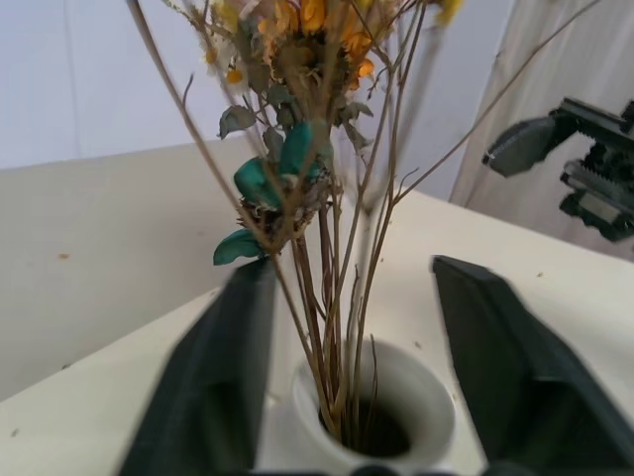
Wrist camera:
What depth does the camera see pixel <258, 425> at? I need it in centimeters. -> 8.1
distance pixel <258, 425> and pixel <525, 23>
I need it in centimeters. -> 143.5
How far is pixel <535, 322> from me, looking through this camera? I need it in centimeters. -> 7.1
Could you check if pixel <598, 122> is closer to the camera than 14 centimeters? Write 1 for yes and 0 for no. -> 0
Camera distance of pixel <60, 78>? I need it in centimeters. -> 53.7
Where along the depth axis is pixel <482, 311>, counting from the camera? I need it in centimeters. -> 7.7
